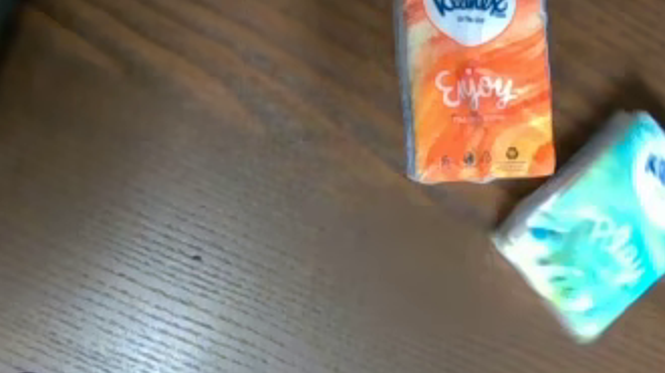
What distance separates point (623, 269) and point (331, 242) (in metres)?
0.111

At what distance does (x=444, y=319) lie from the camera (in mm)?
267

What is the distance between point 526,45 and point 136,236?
0.540ft

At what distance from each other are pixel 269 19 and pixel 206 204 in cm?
7.6

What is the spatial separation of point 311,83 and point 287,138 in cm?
2.3

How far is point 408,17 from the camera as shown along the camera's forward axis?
227mm

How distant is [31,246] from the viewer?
0.260m

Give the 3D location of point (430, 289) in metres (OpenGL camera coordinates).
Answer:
(0.040, -0.042, -0.265)

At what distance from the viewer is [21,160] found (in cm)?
25.6

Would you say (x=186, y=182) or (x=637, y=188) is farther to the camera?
(x=186, y=182)

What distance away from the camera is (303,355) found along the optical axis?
0.267m

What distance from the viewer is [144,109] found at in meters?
0.255

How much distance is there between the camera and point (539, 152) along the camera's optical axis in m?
0.232

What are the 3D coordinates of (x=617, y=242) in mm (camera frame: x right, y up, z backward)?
(105, -21, -234)

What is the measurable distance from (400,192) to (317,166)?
0.113ft

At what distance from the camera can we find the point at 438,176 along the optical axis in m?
0.231

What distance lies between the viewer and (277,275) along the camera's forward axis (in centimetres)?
26.3

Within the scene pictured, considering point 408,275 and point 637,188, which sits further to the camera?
point 408,275

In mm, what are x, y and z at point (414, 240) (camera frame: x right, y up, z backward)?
(33, -22, -263)
